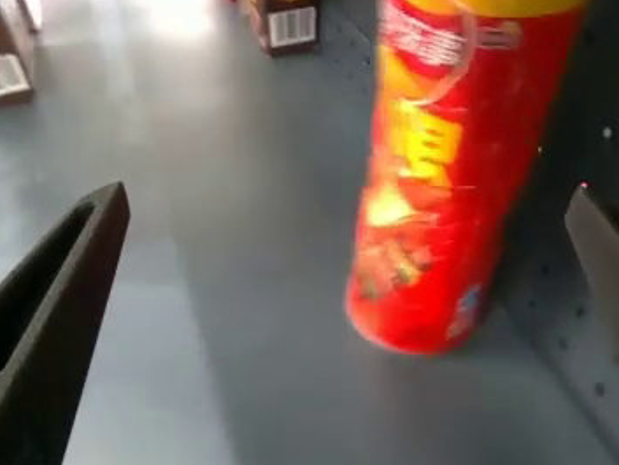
Q1. quick check: the surface at x=530, y=386 or the can at pixel x=456, y=151 closer to cam?
(A) the can at pixel x=456, y=151
(B) the surface at x=530, y=386
A1. (A)

Q2. quick check: the surface at x=591, y=230 or the surface at x=327, y=167 closer to cam?
(A) the surface at x=327, y=167
(B) the surface at x=591, y=230
A2. (B)

Q3. quick check: the surface at x=232, y=227 or the surface at x=611, y=83 closer to cam?
(A) the surface at x=611, y=83
(B) the surface at x=232, y=227
A3. (A)

Q4. quick check: the surface at x=469, y=374 or the surface at x=412, y=25 closer to cam?
(A) the surface at x=412, y=25
(B) the surface at x=469, y=374
A4. (A)

